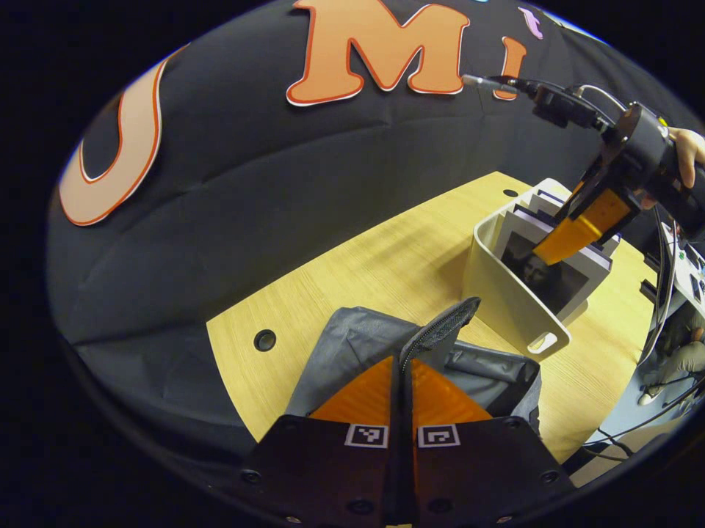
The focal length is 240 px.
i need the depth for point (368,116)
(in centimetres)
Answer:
about 35.8 cm
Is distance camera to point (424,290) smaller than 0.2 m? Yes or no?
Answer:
no
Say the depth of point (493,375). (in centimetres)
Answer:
about 29.8 cm
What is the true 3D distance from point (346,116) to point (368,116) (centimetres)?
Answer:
about 4.6 cm
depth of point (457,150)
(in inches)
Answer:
about 22.2 in
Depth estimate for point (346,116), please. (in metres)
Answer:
about 0.338 m
